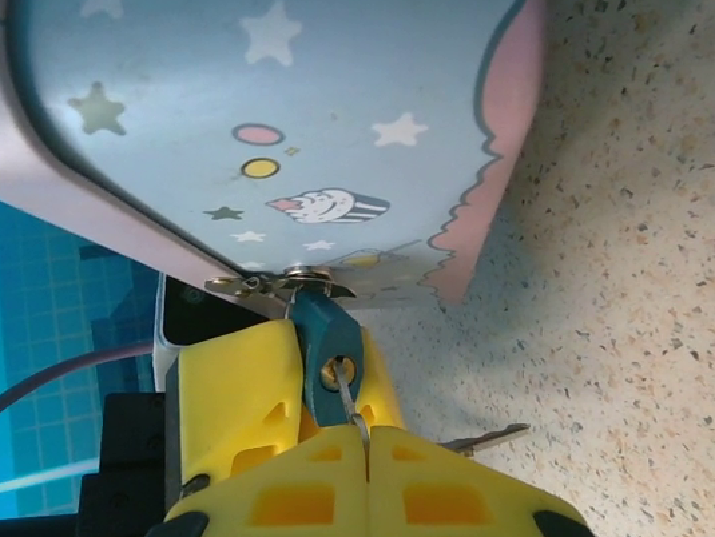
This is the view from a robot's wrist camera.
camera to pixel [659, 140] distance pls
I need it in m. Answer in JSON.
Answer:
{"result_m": 0.131}
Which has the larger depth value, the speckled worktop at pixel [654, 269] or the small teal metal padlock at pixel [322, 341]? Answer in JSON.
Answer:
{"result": "speckled worktop"}
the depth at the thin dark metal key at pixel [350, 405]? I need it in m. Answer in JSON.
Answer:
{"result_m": 0.120}
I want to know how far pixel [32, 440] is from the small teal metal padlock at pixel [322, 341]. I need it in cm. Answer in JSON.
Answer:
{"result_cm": 74.4}
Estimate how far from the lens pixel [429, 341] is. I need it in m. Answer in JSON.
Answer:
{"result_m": 0.307}
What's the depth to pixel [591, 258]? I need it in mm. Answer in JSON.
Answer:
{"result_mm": 163}
